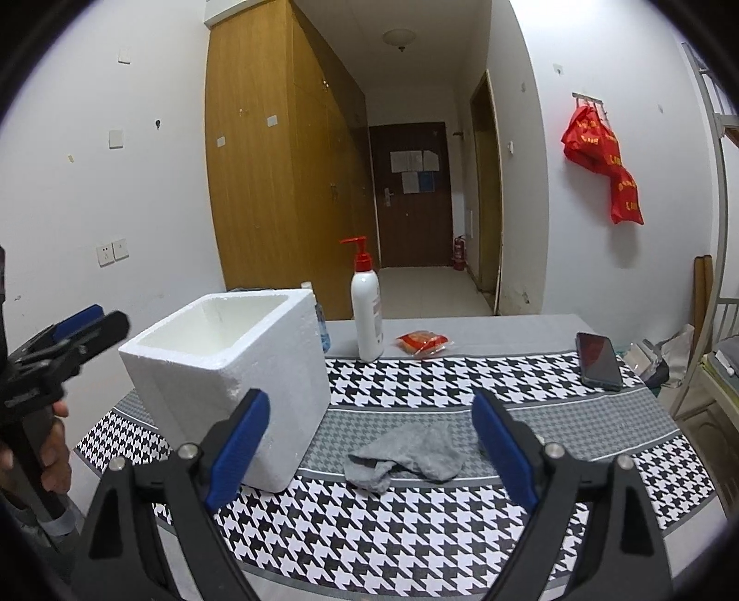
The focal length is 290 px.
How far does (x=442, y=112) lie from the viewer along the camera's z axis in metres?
3.041

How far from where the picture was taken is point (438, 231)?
3.752m

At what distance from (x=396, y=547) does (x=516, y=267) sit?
183.9 centimetres

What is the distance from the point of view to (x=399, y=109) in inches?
123.36

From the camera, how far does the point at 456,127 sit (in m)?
3.102

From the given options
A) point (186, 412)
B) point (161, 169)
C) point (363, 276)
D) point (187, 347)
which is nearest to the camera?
point (186, 412)

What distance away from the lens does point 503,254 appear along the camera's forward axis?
1.950 metres

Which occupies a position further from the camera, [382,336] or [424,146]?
[424,146]

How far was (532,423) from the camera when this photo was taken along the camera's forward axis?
0.292 m

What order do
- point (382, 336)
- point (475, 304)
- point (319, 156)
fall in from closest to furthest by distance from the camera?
point (382, 336) < point (319, 156) < point (475, 304)

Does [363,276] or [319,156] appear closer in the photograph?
[363,276]

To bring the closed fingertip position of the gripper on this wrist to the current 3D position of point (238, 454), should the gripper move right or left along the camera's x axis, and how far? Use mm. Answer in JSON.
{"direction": "left", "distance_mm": 45}

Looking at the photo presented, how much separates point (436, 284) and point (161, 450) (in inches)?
124.98

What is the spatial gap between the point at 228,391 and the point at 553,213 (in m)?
1.424

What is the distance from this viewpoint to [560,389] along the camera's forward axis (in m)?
0.335

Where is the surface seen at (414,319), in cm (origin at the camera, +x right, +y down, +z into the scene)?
(9.6, 1.1, 60.2)

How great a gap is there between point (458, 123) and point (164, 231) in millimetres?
3525

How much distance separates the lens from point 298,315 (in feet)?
0.950

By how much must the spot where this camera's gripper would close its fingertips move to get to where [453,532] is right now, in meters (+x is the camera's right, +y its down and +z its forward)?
(0.073, 0.156, 0.058)

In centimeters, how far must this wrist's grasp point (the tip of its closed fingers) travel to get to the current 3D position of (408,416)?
23.6

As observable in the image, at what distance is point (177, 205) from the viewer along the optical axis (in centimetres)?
118.9

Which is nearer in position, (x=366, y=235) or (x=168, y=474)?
(x=168, y=474)

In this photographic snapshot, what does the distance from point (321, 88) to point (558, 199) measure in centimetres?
177.8

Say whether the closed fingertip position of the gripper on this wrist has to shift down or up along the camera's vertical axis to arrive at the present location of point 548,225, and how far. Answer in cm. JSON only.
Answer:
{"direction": "up", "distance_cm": 46.3}

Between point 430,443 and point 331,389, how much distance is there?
0.179 m

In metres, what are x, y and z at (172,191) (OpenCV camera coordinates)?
(-1.054, -0.654, 1.127)

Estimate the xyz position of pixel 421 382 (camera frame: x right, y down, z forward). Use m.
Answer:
(0.076, 0.100, 0.406)
